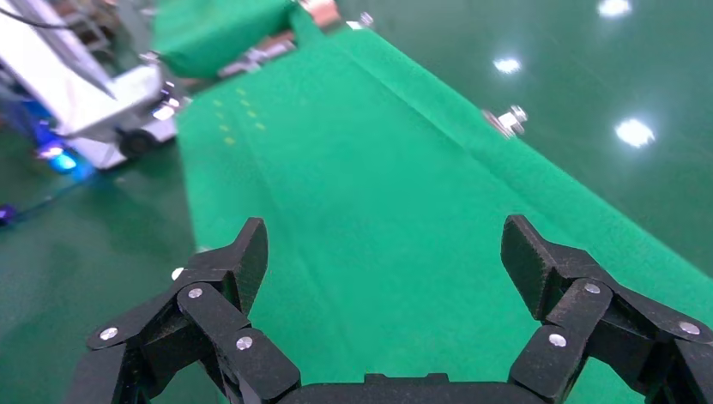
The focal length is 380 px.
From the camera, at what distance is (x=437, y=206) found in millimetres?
549

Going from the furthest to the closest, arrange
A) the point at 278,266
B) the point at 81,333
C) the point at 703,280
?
the point at 81,333
the point at 278,266
the point at 703,280

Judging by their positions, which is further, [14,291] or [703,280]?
[14,291]

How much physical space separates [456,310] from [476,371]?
72 mm

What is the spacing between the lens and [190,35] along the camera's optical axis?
3.967 feet

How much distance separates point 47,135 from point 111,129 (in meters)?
0.367

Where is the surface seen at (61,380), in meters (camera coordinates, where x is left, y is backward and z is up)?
(0.880, -1.114, -0.533)

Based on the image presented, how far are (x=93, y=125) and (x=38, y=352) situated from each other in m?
0.912

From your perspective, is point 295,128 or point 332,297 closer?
point 332,297

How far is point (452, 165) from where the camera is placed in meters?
0.587

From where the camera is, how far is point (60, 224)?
159.8 centimetres

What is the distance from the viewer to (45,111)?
1.708 meters

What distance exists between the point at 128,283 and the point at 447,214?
121.0cm

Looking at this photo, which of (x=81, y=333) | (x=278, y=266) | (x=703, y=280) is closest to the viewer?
(x=703, y=280)

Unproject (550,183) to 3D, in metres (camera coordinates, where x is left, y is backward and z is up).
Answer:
(-0.269, -0.513, 0.026)

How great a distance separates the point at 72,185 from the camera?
5.766ft

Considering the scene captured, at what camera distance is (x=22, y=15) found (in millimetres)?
1360

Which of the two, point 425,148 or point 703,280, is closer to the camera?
point 703,280

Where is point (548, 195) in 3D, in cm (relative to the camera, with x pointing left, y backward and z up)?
(-26.1, -50.2, 0.8)

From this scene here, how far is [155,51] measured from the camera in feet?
3.849

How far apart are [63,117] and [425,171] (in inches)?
65.38

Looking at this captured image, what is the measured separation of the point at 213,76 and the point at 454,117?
95.8 cm

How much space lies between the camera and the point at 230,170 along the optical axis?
0.741 meters
